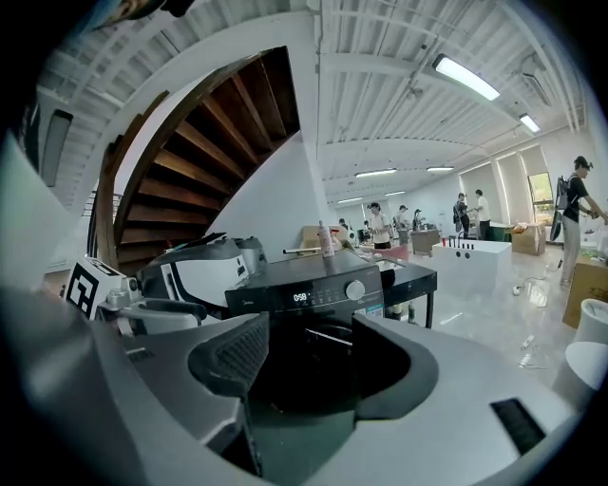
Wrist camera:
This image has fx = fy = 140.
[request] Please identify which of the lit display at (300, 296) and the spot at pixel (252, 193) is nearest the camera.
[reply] The lit display at (300, 296), I think.
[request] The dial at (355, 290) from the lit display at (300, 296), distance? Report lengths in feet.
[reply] Roughly 0.6 ft in a straight line.
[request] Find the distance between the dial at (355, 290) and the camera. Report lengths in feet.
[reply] 1.4 ft, roughly.
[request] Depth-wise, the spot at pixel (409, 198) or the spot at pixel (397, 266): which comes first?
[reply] The spot at pixel (397, 266) is closest.
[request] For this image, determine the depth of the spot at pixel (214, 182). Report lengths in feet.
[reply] I'd say 4.7 ft.
